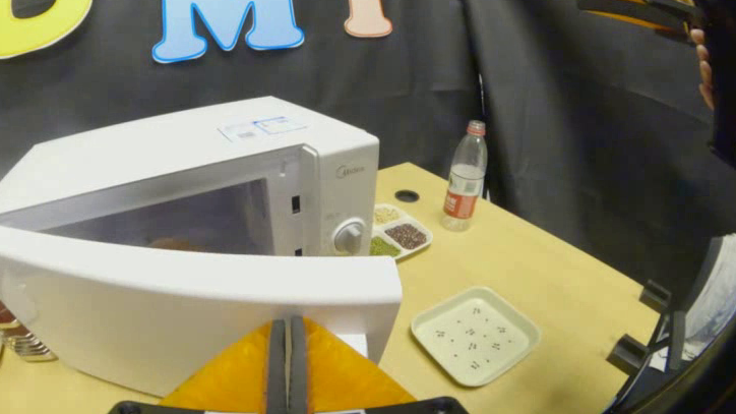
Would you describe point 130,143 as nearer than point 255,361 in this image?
No

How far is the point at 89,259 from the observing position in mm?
120

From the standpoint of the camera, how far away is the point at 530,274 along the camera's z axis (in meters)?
0.533

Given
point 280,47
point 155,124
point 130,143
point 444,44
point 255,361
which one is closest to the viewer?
point 255,361

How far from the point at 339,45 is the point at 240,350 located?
81.2 centimetres

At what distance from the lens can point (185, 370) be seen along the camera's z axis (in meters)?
0.176

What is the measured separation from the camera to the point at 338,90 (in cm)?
78.7

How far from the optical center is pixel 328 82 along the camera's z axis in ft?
2.496

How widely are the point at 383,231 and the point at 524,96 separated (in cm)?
69.7

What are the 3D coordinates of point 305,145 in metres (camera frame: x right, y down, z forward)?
(-0.059, -0.067, 0.303)

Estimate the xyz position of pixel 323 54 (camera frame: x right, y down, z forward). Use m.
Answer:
(-0.091, -0.424, 0.712)

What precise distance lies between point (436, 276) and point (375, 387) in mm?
455

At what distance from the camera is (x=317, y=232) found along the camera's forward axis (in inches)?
13.98

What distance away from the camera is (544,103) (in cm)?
90.8

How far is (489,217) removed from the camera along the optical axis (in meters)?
0.695

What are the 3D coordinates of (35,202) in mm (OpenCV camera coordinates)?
(-269, 5, 161)

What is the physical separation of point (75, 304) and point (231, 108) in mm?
393

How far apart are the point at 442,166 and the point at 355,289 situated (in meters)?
1.026

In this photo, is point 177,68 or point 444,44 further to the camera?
point 444,44

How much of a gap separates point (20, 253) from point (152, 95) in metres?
0.541

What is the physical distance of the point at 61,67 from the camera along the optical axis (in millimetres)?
336

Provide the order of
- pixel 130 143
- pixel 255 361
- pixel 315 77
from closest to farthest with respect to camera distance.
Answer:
1. pixel 255 361
2. pixel 130 143
3. pixel 315 77

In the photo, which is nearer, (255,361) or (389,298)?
(255,361)
